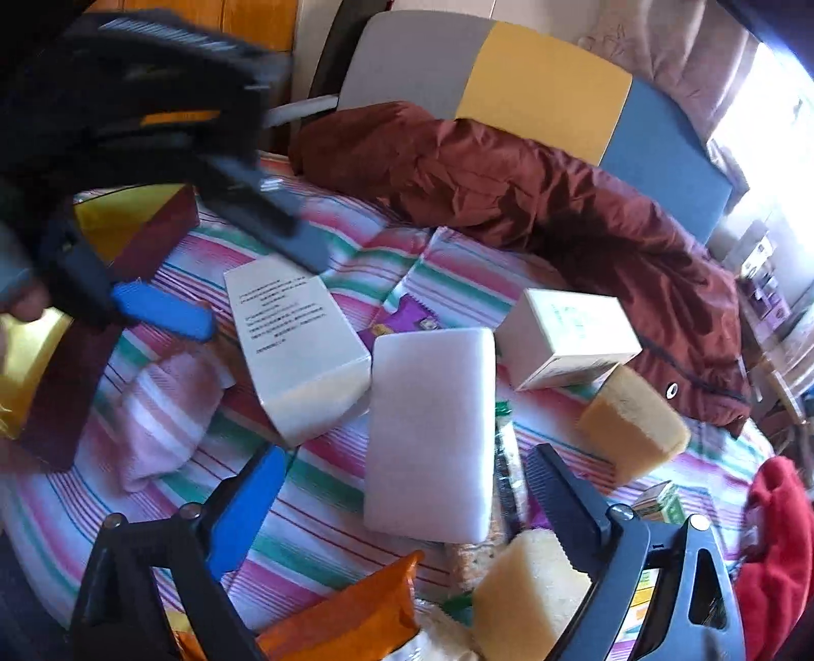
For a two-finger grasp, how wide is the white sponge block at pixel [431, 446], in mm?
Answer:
56 millimeters
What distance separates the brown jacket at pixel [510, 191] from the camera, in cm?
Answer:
23.5 centimeters
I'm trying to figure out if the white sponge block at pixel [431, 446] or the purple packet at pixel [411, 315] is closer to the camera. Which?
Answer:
The white sponge block
